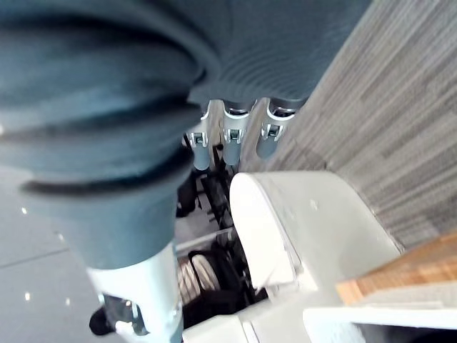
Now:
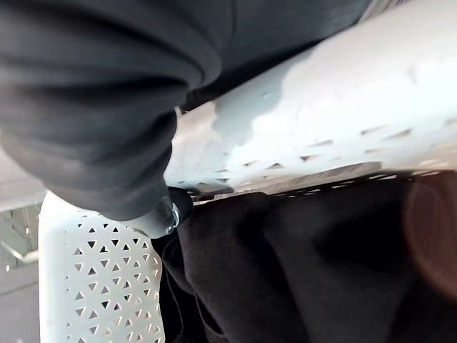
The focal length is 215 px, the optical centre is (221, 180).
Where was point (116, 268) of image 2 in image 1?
out of view
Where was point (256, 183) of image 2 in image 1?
out of view
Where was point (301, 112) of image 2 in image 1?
out of view
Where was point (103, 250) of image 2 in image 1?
out of view
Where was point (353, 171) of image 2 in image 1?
out of view
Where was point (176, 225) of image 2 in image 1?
on the gripper
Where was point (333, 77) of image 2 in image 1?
out of view
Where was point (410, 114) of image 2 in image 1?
out of view
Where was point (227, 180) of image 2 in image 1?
out of view
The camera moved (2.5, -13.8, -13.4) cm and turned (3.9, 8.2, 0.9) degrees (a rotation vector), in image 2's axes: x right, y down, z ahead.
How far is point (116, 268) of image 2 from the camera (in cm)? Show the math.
Same point in image 1: out of view, so can't triangulate
Depth by eye ≈ 16.5 cm
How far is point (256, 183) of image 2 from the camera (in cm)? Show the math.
Same point in image 1: out of view, so can't triangulate
Depth by eye ≈ 10.0 cm
